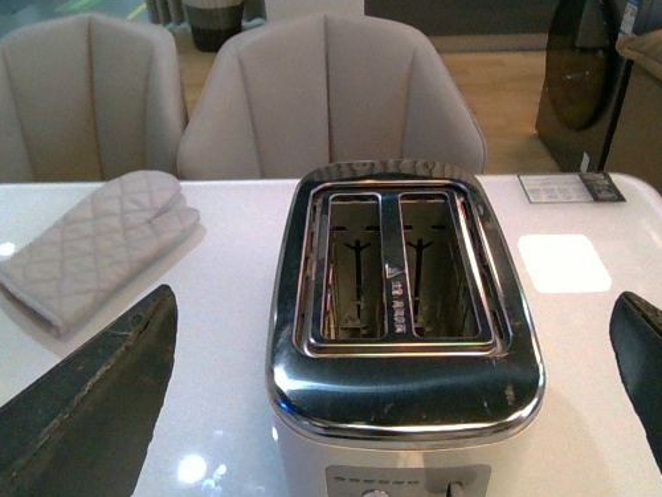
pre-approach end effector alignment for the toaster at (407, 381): Right by 2.1 centimetres and down by 15.2 centimetres
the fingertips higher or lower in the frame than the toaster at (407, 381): Higher
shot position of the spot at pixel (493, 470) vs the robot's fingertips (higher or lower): Lower
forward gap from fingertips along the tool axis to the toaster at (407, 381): 11.0 centimetres
